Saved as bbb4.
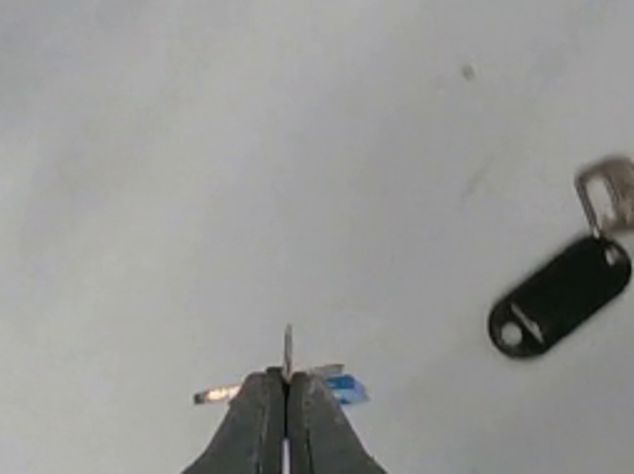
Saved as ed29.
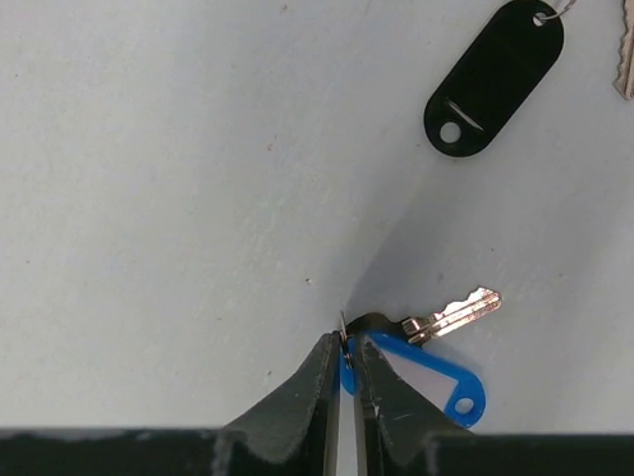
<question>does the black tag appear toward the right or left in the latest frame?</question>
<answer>right</answer>
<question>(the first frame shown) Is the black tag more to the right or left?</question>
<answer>right</answer>
